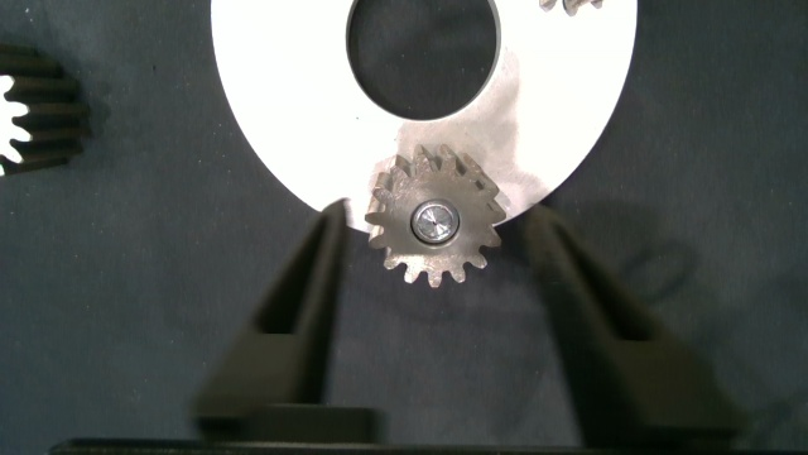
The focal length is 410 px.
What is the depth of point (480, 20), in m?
0.137
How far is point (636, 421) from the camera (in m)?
0.066
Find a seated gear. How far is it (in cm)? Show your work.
Position in the image: (434, 223)
Opposite edges: (403, 263), (472, 159)
Size in the image = √((472 − 403)² + (263 − 159)²) = 125 px
Physical size ≈ 3.7 cm
Depth = focal length × physical size ÷ size in the image = 410 × 3.7 ÷ 125 = 12.1 cm
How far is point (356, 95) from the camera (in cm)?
13.7
